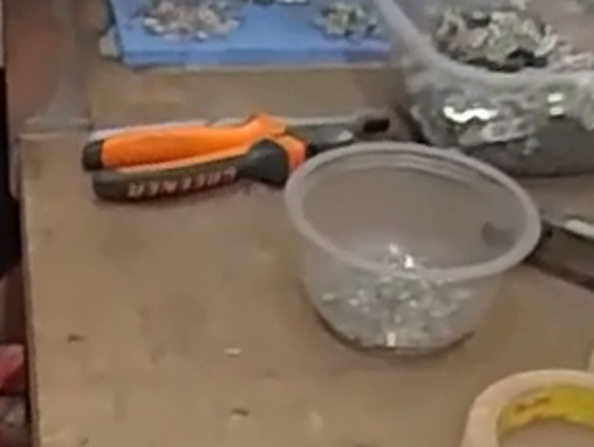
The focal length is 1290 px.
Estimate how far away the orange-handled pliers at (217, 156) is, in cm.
72.6
